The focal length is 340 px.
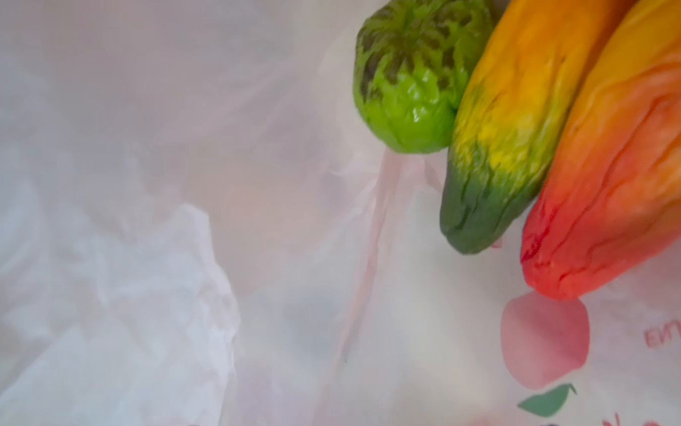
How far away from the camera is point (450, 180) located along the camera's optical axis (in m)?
0.156

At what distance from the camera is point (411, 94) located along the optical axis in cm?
14.5

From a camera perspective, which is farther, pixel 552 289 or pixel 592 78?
pixel 552 289

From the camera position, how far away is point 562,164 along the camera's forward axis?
0.335ft

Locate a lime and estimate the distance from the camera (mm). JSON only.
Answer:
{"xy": [413, 63], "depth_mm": 142}

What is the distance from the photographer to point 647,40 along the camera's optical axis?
0.243ft

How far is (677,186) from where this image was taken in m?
0.077

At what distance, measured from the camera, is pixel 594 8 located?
9.4cm

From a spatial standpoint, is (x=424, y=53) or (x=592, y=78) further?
(x=424, y=53)

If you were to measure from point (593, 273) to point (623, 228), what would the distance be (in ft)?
0.075

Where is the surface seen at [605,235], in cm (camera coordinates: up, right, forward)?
(-0.7, 8.2, 9.7)

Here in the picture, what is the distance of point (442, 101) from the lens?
5.65 inches

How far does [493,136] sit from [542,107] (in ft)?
0.061

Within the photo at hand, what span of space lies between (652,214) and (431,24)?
105mm

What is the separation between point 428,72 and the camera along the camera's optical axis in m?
0.140

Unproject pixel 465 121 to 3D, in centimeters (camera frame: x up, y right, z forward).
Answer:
(3.3, 4.9, 13.2)

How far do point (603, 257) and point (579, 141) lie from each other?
3.8 centimetres
